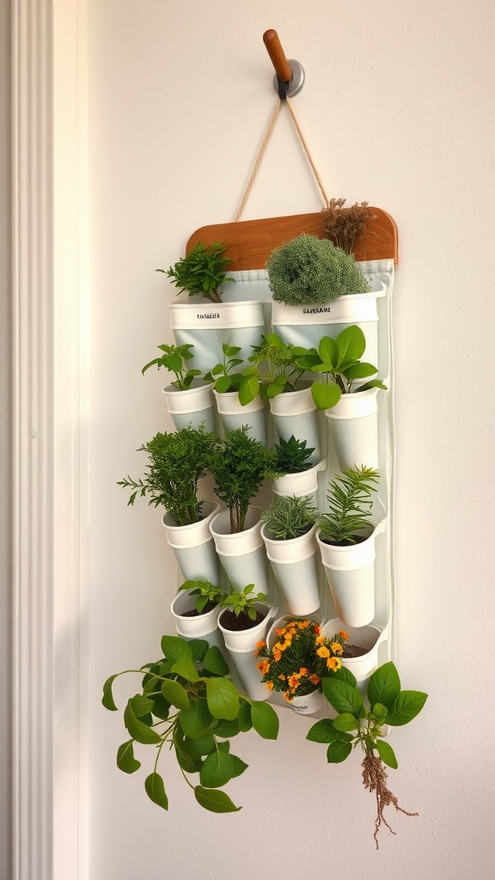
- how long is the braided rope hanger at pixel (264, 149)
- 0.2 m
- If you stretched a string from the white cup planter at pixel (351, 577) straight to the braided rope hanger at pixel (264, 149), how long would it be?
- 0.7 m
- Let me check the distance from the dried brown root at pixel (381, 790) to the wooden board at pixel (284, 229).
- 0.9 m
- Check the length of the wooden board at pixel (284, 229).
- 0.3 m
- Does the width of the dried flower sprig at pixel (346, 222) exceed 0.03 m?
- Yes
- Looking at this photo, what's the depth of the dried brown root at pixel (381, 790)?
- 1.3 m
